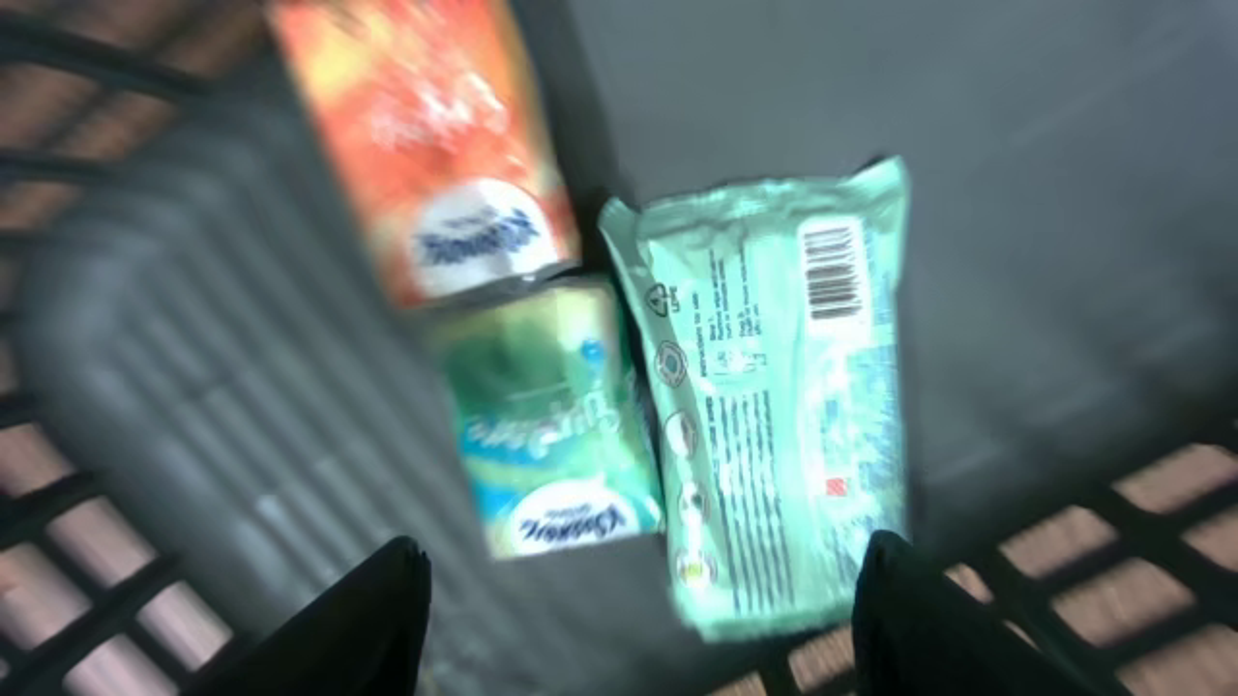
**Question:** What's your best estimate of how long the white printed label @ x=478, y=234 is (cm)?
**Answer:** 3.5 centimeters

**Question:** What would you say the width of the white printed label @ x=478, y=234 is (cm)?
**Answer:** 2.4 centimeters

